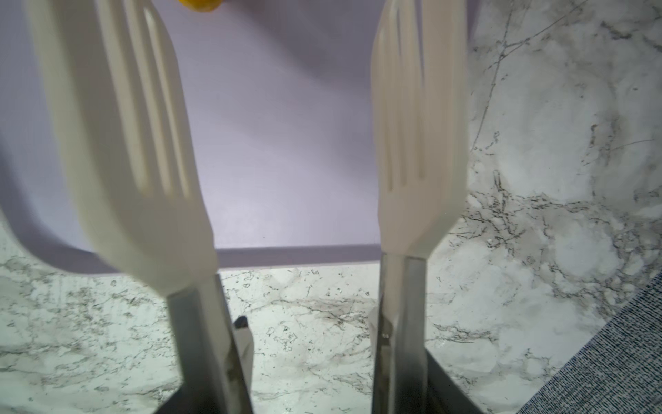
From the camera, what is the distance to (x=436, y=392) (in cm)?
6.2

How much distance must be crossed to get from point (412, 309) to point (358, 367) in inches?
9.44

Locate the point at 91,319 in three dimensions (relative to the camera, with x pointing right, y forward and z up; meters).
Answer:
(-0.182, 0.183, -0.090)

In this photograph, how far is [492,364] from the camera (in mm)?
295

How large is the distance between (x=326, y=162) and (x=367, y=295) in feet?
0.424

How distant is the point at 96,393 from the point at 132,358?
5.5cm

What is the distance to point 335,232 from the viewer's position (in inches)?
7.19

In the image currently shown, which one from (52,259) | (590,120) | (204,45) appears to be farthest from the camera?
(590,120)

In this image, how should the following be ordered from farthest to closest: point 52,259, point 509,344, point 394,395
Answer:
point 509,344 → point 52,259 → point 394,395

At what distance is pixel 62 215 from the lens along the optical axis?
14.8 centimetres

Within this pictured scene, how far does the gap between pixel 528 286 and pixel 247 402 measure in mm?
304

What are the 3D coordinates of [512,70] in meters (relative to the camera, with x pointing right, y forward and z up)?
(0.131, 0.159, 0.083)

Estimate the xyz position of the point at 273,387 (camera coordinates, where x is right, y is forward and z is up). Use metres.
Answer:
(-0.051, 0.246, -0.187)

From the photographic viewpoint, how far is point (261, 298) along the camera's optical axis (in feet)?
0.656

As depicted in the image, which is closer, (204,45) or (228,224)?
(204,45)

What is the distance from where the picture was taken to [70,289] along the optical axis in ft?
0.560

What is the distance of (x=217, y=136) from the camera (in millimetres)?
143

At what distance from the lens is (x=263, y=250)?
7.04 inches

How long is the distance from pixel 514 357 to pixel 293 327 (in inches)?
11.59

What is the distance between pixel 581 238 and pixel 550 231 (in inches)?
1.68

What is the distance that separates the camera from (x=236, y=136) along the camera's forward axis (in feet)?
0.475

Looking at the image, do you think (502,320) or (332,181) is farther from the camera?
(502,320)

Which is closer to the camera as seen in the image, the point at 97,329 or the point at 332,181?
the point at 332,181
